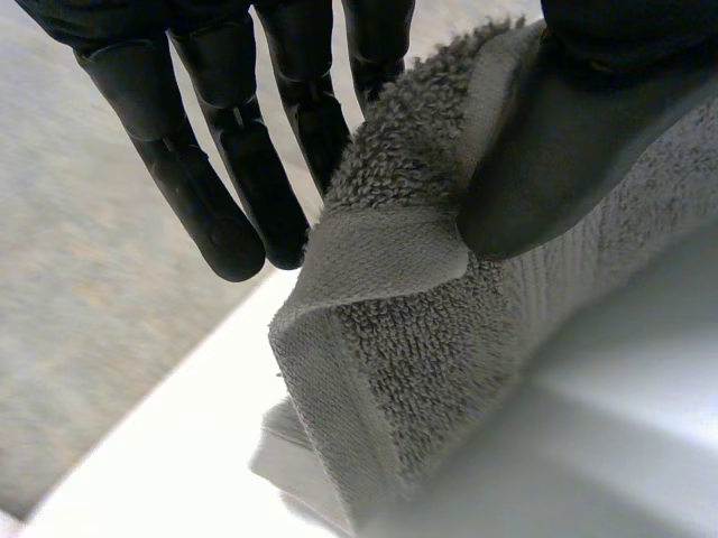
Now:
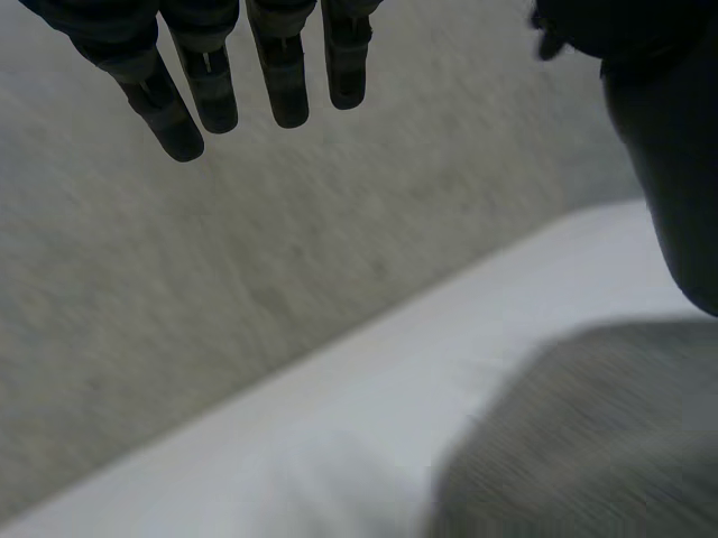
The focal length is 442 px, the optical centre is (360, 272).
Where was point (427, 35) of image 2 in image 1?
out of view
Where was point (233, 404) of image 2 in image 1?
[252, 286]
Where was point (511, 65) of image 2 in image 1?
out of view
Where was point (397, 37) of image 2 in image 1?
out of view
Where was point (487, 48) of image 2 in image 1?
out of view
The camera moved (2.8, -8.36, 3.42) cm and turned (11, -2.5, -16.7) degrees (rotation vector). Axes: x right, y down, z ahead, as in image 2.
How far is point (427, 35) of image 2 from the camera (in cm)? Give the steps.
Match in image 1: out of view, so can't triangulate
Depth by eye ≈ 73.4 cm
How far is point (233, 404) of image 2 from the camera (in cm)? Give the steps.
Match in image 1: (252, 286)
Lens distortion: small
With the camera's turn undone = (252, 286) rotated by (-11, 2.5, 16.7) degrees = (258, 341)
Disparity in y = 341 − 404 = -63 px
Pixels from centre = 341 − 272 = 69 px
Depth = (focal length × move down − pixels from centre × move ahead) ÷ disparity = (442 × (-8.36) − 69 × 3.42) ÷ (-63) = (-3695.12 − 235.98) ÷ (-63) = -3931.1 ÷ (-63) = 62.4 cm
